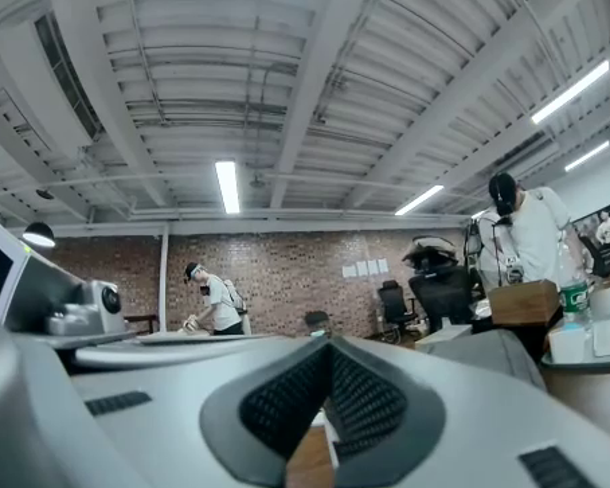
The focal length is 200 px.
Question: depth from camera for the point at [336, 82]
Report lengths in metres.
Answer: 1.634 m

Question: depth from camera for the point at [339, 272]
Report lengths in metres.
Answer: 3.933 m

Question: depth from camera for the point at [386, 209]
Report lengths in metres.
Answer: 4.576 m

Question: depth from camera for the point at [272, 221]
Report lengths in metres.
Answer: 3.848 m

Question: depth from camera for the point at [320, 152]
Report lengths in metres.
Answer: 2.703 m

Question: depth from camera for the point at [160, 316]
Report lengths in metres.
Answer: 2.797 m

